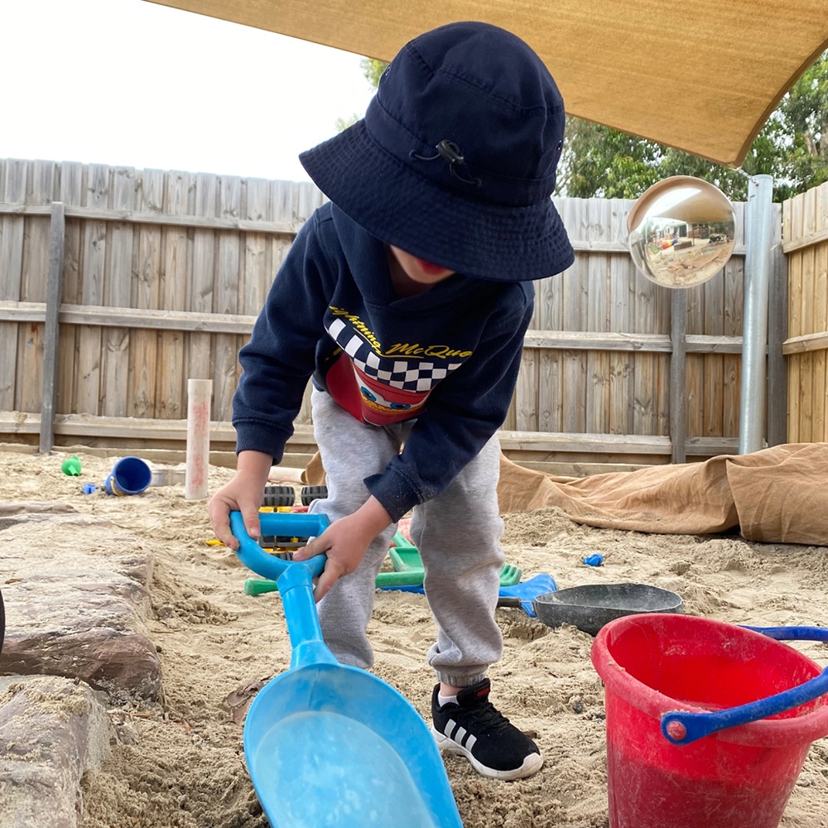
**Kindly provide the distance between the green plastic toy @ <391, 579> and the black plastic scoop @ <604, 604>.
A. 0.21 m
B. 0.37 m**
B. 0.37 m

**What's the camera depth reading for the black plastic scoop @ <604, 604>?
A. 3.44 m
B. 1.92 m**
B. 1.92 m

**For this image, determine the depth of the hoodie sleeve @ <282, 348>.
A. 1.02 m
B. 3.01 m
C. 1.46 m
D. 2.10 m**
C. 1.46 m

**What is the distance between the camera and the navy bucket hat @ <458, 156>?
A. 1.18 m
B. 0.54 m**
A. 1.18 m

